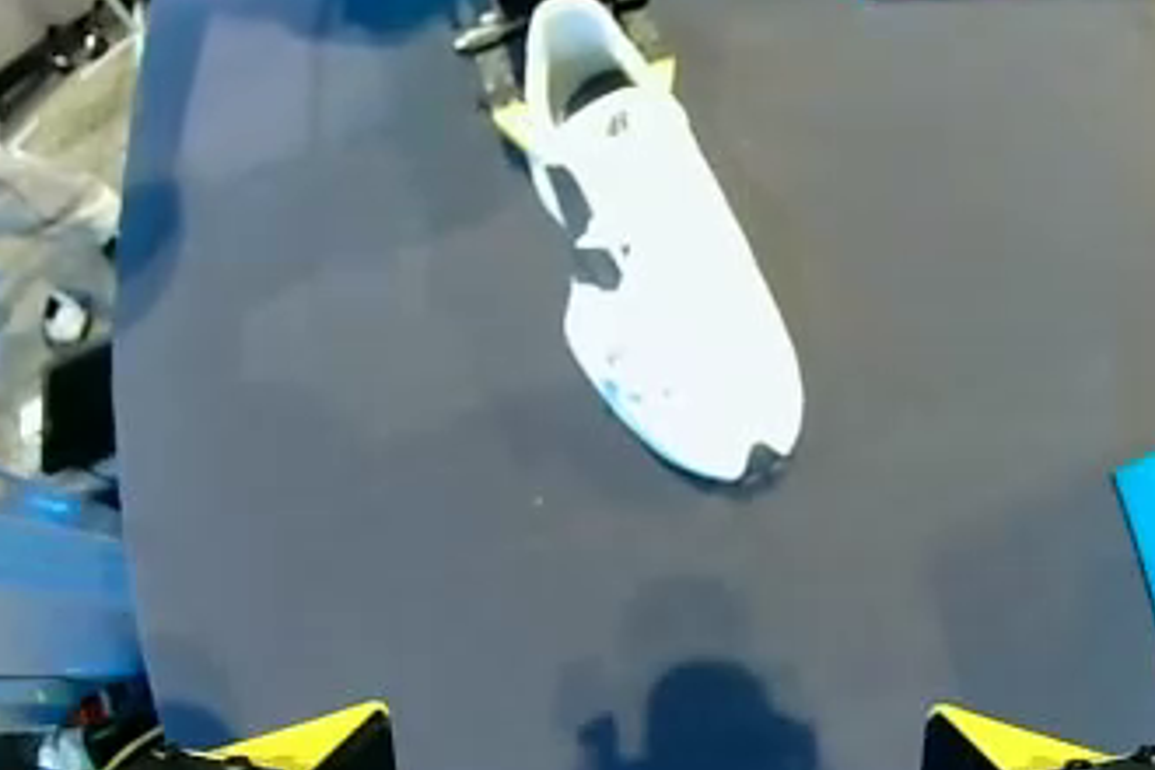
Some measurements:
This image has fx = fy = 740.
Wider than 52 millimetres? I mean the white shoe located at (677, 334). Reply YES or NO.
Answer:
YES
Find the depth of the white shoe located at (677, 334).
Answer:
I'd say 36.1 centimetres.
